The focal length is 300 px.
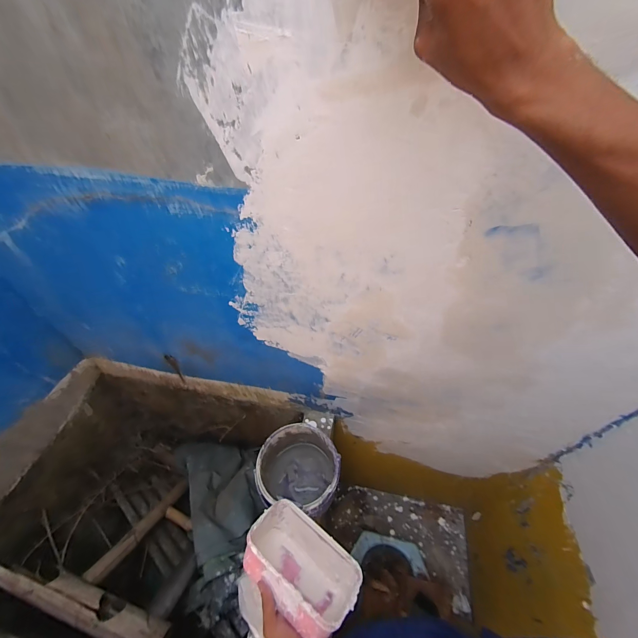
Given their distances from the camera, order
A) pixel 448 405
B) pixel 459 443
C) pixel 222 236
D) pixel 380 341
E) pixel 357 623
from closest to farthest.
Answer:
pixel 222 236
pixel 380 341
pixel 448 405
pixel 459 443
pixel 357 623

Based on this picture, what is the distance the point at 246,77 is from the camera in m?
0.34

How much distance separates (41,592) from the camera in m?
0.72

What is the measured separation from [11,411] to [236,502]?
28.12 inches

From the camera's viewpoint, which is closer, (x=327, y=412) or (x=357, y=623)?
(x=327, y=412)

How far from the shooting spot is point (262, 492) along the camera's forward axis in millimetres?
647

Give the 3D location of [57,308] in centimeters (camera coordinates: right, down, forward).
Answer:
(-71.6, -2.9, 82.5)

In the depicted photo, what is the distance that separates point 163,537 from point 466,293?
1.31 meters

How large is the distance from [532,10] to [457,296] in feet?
1.20

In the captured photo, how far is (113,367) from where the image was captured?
40.82 inches

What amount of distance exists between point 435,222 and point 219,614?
3.850 feet

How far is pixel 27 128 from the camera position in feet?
1.49

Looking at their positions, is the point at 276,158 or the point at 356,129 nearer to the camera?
the point at 356,129

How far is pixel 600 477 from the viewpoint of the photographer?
0.72 meters

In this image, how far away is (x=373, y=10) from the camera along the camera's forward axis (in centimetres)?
27.9

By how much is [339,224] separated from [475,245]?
0.20m

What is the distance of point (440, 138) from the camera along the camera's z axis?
13.36 inches

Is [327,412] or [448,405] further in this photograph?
[327,412]

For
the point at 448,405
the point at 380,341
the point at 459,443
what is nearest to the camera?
the point at 380,341

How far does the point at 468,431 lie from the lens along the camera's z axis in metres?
0.85

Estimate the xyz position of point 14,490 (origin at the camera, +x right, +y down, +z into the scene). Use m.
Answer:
(-0.847, 0.478, 0.838)

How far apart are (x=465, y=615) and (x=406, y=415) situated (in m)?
0.99

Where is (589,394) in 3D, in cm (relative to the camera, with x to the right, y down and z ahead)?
(61.0, 17.0, 67.9)
